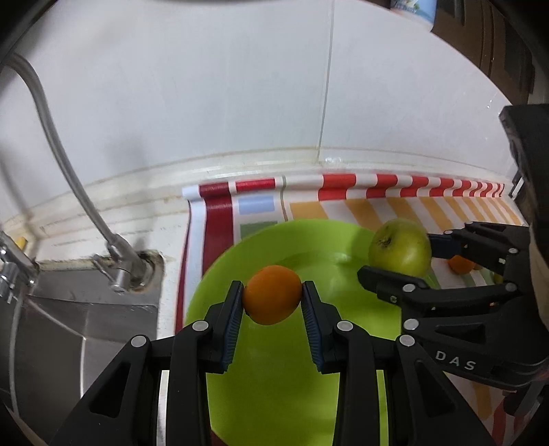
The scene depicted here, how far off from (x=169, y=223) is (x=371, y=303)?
230 mm

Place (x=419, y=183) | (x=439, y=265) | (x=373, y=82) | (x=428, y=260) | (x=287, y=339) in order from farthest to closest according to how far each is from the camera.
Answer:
(x=419, y=183)
(x=439, y=265)
(x=373, y=82)
(x=287, y=339)
(x=428, y=260)

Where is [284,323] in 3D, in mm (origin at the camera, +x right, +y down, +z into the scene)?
(10, 69, 150)

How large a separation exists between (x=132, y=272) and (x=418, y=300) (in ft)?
0.772

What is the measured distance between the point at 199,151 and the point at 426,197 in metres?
0.334

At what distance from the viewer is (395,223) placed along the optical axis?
0.128 meters

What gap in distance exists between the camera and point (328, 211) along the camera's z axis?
24.1 centimetres

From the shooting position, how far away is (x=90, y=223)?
0.708ft

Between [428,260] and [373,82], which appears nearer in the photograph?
[428,260]

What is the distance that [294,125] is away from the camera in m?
0.200

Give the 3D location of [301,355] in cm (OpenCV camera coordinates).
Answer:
(2.1, 8.9, 13.4)

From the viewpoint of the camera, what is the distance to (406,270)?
114 millimetres

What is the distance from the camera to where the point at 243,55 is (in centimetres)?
13.6

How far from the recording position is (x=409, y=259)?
0.112m

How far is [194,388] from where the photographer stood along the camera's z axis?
0.045 m

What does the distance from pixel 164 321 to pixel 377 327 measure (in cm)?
18.1

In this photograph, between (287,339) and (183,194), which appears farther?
(183,194)

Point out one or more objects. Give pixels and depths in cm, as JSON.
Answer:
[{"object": "green apple", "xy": [399, 247], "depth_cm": 11.6}]
